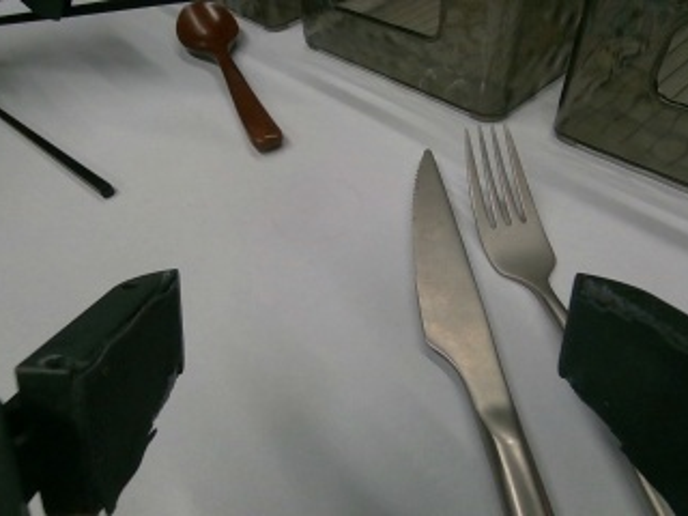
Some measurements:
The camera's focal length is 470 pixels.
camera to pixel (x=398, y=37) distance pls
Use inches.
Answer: 9.4 in
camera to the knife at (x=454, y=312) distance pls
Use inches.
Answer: 6.3 in
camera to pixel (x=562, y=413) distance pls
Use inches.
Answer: 5.5 in
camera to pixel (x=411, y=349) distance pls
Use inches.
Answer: 6.0 in
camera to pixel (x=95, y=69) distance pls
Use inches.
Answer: 12.6 in
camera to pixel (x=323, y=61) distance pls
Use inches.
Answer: 11.0 in
